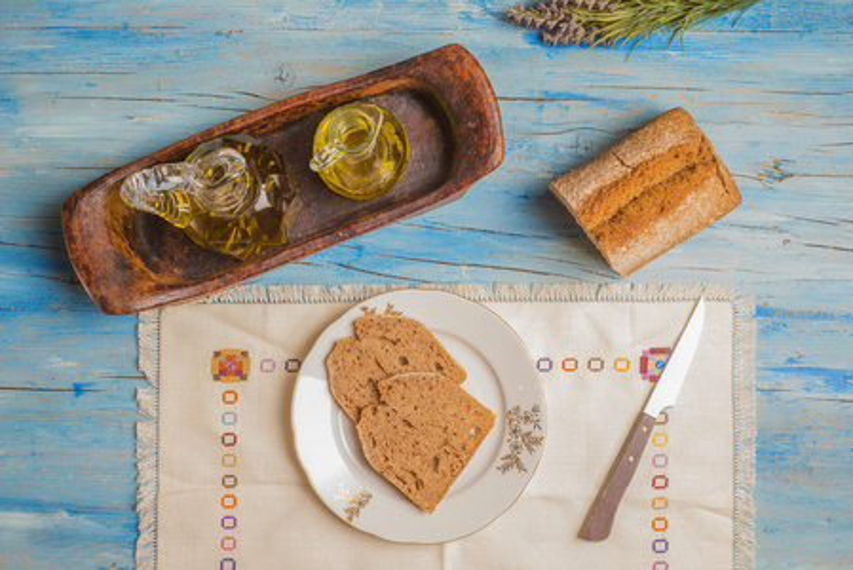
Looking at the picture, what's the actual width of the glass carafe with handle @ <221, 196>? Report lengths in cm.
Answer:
Probably around 8.1 centimeters.
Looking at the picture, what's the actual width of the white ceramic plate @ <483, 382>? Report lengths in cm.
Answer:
Probably around 20.4 centimeters.
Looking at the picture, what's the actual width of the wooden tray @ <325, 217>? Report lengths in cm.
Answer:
Probably around 11.3 centimeters.
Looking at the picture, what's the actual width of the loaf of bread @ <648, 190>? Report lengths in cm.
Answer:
Probably around 9.1 centimeters.
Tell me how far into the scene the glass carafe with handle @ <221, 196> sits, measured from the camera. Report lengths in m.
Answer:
Roughly 0.616 meters.
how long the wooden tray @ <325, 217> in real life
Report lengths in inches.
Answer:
Best guess, 13.3 inches.
